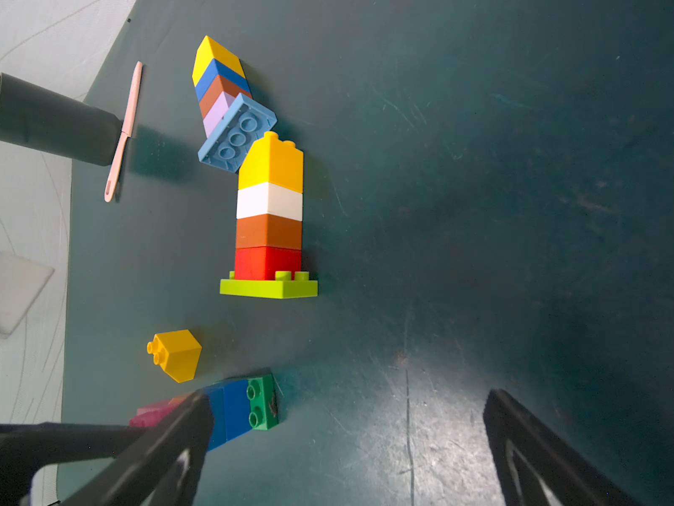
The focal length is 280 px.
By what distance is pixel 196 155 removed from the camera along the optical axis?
1.007 ft

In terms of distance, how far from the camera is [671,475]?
0.09m

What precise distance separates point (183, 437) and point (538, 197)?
0.15 metres

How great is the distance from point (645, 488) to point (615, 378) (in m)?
0.03

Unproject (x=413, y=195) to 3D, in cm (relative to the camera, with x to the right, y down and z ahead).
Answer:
(4.3, -3.0, 15.7)

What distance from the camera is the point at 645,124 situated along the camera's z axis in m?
0.10

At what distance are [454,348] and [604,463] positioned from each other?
61mm

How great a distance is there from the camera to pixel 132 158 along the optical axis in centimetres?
42.0

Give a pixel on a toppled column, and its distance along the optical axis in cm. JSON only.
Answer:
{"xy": [220, 83], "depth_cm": 22.7}

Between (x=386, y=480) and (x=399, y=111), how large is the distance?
0.19m

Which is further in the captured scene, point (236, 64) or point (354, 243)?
point (236, 64)

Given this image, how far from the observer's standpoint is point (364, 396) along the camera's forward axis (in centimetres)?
16.4

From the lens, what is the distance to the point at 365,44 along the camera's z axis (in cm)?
18.6

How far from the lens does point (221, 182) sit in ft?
0.89

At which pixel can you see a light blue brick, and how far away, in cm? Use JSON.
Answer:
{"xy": [238, 136], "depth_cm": 23.3}

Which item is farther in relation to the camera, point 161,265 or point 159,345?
point 161,265

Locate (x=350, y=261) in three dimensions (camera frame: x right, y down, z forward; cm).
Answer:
(0.9, 0.5, 17.7)

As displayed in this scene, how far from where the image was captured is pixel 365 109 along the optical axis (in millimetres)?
181

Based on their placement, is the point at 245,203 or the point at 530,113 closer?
the point at 530,113
